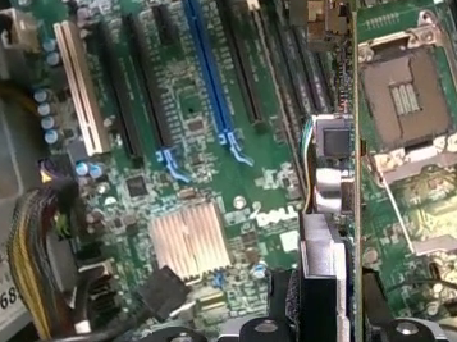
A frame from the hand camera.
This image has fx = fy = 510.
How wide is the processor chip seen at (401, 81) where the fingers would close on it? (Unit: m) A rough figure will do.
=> approx. 0.05 metres
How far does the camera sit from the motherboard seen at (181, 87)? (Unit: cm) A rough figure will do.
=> approx. 33 centimetres
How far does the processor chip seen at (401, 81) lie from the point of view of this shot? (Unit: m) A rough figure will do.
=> approx. 0.32 metres
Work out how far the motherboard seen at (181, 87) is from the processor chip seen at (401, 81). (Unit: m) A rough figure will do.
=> approx. 0.14 metres
